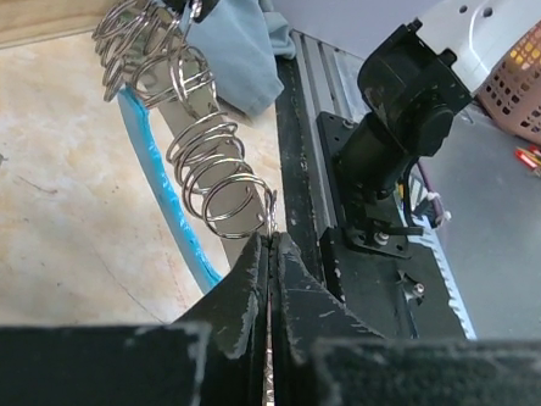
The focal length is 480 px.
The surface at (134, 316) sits 286 mm from the camera.
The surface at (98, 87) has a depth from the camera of 415 mm.
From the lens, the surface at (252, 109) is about 471 mm away.
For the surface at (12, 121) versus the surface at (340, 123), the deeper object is the surface at (340, 123).
